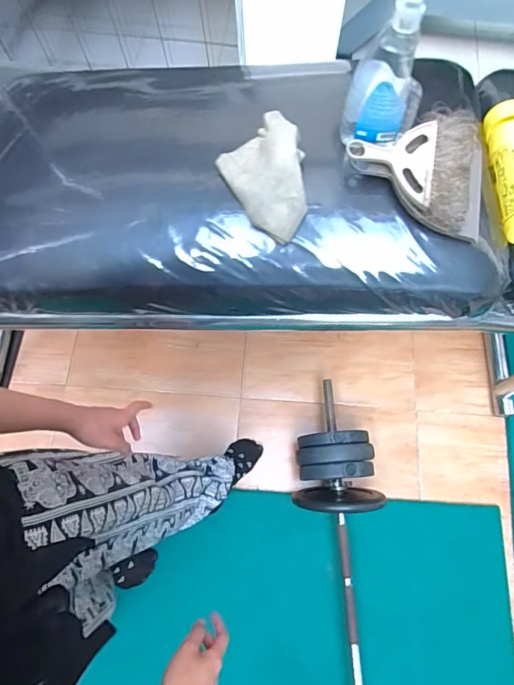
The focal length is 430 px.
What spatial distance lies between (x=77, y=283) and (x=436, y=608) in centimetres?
108.3

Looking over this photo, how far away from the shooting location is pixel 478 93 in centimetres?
72.5

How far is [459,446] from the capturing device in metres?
1.164

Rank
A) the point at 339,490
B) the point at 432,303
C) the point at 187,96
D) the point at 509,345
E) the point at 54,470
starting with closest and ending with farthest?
1. the point at 54,470
2. the point at 432,303
3. the point at 187,96
4. the point at 339,490
5. the point at 509,345

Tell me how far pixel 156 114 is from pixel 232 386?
72.1cm

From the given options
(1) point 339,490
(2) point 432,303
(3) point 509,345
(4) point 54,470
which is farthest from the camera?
(3) point 509,345

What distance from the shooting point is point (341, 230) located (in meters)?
0.634

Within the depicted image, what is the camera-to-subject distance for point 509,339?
1.179m

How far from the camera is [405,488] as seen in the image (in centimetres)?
114.1

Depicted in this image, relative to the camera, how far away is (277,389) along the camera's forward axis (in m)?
1.218

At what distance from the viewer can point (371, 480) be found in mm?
1143

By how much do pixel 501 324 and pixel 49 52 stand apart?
174.8cm

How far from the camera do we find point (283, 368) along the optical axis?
123.4 cm

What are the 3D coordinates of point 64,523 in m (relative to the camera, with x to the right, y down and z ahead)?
(-0.224, 0.211, 0.514)

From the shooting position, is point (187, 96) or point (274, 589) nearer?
point (187, 96)

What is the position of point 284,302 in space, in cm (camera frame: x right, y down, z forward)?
(4.3, -6.3, 65.2)

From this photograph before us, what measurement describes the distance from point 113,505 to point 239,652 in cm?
67.4

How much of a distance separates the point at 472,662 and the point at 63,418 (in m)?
1.108

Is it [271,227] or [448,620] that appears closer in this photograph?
[271,227]

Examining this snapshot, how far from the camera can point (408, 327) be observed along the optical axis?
687 millimetres

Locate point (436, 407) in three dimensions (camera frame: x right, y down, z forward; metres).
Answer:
(0.508, 0.180, 1.205)

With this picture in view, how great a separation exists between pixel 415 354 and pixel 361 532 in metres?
0.515

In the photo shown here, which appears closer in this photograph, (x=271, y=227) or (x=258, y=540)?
(x=271, y=227)
